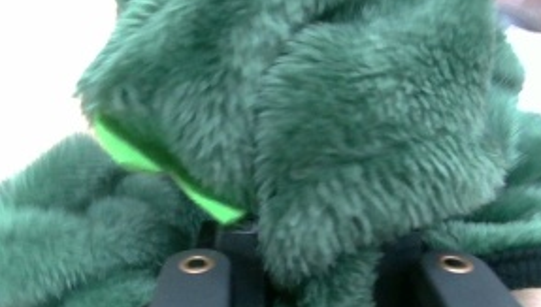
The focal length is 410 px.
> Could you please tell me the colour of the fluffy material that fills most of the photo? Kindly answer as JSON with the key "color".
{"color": "green"}
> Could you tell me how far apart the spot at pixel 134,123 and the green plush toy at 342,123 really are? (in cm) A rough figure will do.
4
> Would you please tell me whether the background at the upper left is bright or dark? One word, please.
Bright
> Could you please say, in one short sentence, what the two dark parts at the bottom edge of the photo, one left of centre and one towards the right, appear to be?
They appear to be the gripper's fingers, each with a round metal fastener.
